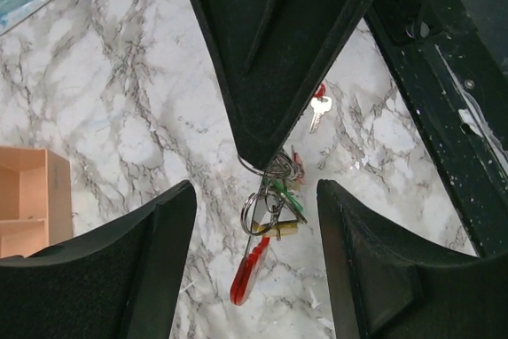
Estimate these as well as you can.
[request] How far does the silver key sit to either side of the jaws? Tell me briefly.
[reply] 69 mm right, more or less.
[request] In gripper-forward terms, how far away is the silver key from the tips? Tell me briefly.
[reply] I'd say 233 mm.
